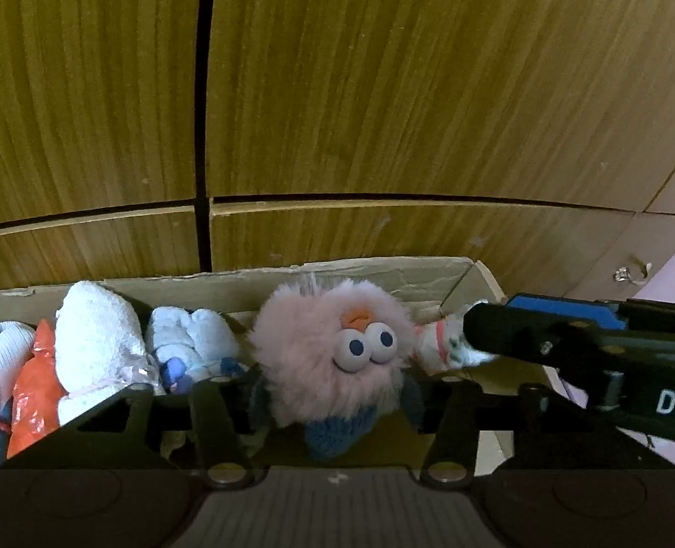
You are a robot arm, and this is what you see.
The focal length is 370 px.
Checking: how far is the spot at pixel 595,165 from my camera right now?
It's 7.4 inches away.
Please compute the straight-line distance between the spot at pixel 341,59 and the spot at pixel 159,123.
Best guess: 2.2 inches.
distance camera the spot at pixel 214,259
About 5.6 inches from the camera.
What margin of depth does the spot at pixel 164,317 have over the spot at pixel 142,71?
Estimated 2.2 inches.
